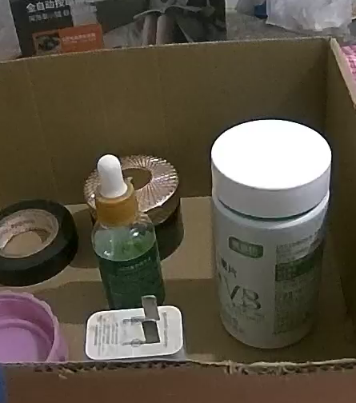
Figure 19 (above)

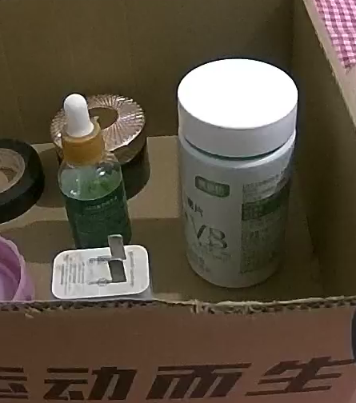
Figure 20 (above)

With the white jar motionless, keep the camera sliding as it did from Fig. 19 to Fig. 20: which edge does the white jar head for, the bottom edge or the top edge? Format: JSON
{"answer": "the top edge"}

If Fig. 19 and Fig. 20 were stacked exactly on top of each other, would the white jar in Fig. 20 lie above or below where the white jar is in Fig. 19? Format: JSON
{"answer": "above"}

